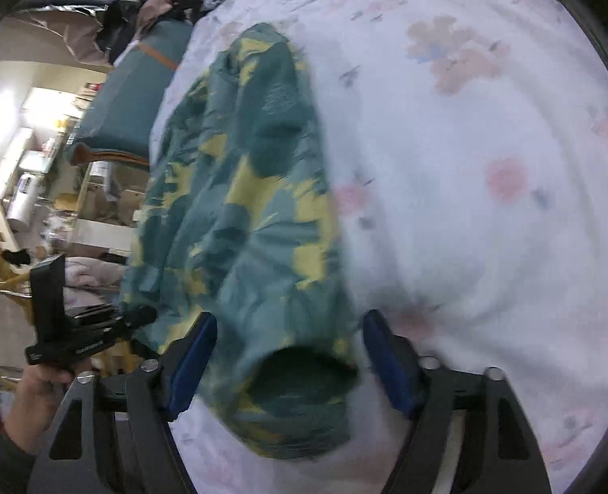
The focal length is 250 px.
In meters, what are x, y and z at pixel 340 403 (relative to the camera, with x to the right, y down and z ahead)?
(0.020, 0.081, 0.109)

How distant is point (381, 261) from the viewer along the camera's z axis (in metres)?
0.115

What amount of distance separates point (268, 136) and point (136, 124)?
48.9cm

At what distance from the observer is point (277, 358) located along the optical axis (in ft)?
0.378

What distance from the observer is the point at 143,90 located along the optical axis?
45.6 centimetres

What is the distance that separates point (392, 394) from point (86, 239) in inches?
102.58

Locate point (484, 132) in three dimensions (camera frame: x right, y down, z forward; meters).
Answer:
(0.086, -0.054, 0.084)

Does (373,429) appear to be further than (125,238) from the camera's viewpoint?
No

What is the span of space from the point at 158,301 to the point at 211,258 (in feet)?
0.490

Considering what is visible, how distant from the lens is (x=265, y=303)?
132 mm

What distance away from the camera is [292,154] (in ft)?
0.512

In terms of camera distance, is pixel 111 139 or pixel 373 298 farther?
pixel 111 139

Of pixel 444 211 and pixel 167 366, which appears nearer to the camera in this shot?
pixel 167 366

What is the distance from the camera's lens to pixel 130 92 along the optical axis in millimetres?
420

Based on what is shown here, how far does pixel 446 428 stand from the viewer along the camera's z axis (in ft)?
0.147

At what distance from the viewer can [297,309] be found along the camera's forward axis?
0.118m

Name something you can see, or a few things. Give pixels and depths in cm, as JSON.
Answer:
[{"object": "teal bench", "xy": [138, 92], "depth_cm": 44.1}]

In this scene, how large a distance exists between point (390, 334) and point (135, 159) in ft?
1.810
